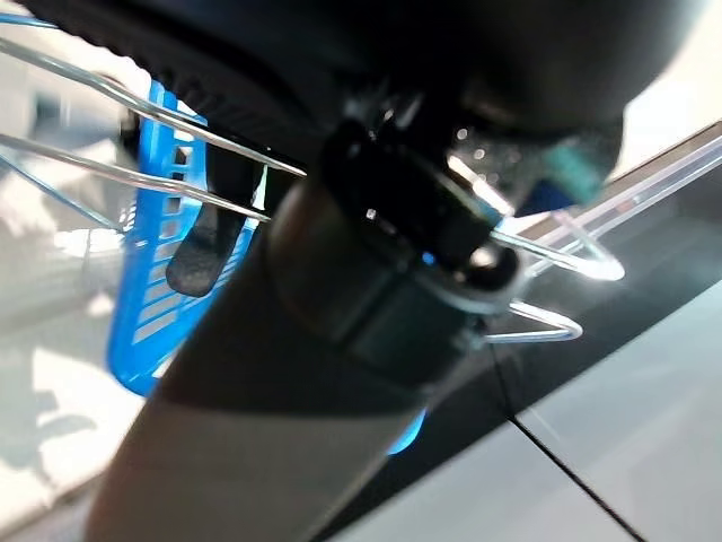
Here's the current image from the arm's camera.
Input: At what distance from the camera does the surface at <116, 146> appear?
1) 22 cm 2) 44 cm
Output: 2
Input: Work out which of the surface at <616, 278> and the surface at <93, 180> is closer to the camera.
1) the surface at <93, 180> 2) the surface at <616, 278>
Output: 1
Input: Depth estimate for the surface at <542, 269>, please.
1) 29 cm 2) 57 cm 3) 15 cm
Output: 2
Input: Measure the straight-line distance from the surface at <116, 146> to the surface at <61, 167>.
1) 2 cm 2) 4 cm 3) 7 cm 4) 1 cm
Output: 3
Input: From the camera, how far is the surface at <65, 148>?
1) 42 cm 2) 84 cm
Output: 1
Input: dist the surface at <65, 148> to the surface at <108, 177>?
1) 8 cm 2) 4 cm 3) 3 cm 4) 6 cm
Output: 4
